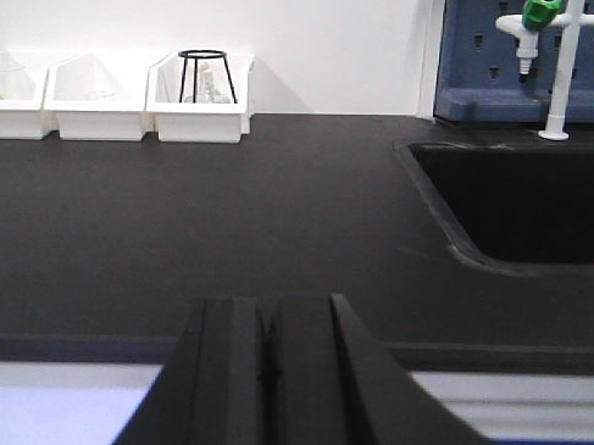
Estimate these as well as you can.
What depth would a depth sensor at the camera report for the spot at (442, 145)? (Unit: centimeters)
96.0 cm or so.
I want to know how far the spot at (487, 218) is from the camera. (Unit: centimeters)
It's 99.1 cm away.
distance from camera to the spot at (420, 231)? (Unit: centimeters)
That's 65.3 cm.
I want to know how far the spot at (4, 317) is from the camera. (Unit: centimeters)
Somewhere near 47.7 cm.
what is distance of the spot at (359, 418) to the camera
(Unit: centimeters)
The depth is 8.4 cm.
What is the depth value of the spot at (387, 363)? (Unit: centimeters)
It's 9.7 cm away.
what depth is the spot at (157, 259) at
(Unit: centimeters)
57.4 cm.
